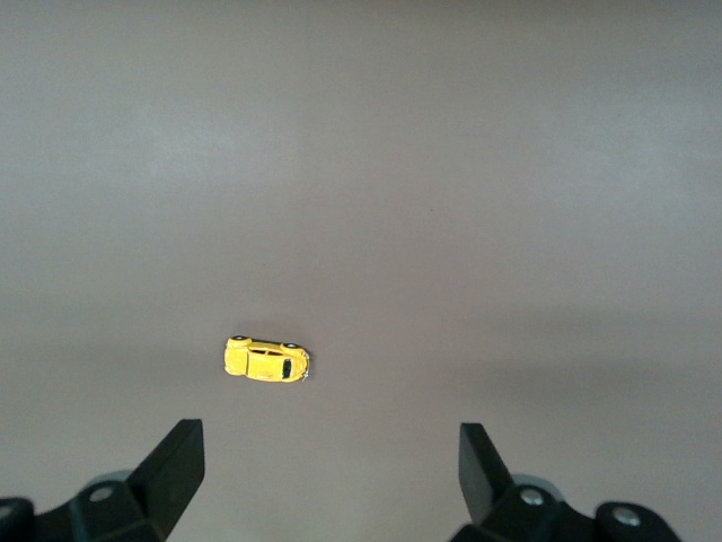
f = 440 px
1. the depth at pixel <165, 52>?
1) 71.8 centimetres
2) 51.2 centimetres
2) 51.2 centimetres
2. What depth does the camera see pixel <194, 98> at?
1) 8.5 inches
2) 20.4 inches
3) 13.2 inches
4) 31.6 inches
2) 20.4 inches
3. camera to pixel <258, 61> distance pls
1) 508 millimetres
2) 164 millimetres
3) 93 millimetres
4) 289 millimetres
1) 508 millimetres
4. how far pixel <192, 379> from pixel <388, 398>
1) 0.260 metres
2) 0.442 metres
1) 0.260 metres
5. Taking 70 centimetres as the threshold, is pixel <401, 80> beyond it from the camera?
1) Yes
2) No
2) No
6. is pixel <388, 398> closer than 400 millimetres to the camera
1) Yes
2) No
2) No
